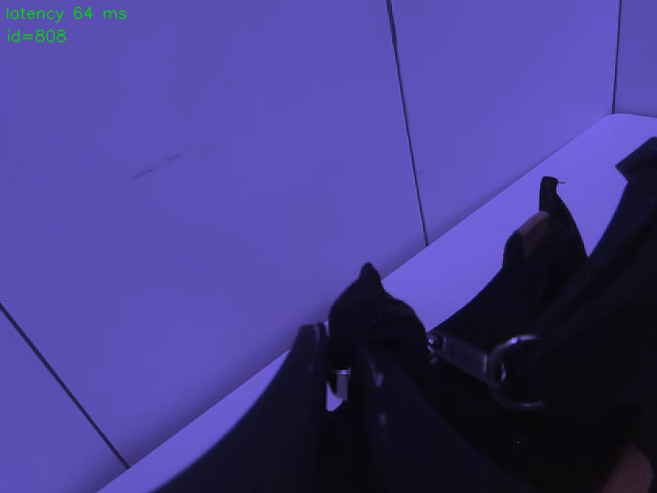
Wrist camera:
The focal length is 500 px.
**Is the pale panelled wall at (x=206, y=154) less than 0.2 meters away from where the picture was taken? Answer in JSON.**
{"result": false}

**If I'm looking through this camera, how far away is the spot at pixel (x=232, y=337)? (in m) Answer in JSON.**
{"result_m": 0.492}

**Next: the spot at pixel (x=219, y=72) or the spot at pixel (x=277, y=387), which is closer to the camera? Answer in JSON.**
{"result": "spot at pixel (x=277, y=387)"}

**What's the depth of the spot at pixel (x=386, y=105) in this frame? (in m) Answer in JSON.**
{"result_m": 0.515}

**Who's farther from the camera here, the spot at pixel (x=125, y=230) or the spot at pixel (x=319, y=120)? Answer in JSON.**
{"result": "spot at pixel (x=319, y=120)"}

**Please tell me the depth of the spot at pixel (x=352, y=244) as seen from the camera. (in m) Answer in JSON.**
{"result_m": 0.549}

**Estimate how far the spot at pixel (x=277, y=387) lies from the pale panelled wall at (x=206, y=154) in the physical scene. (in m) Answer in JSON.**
{"result_m": 0.352}

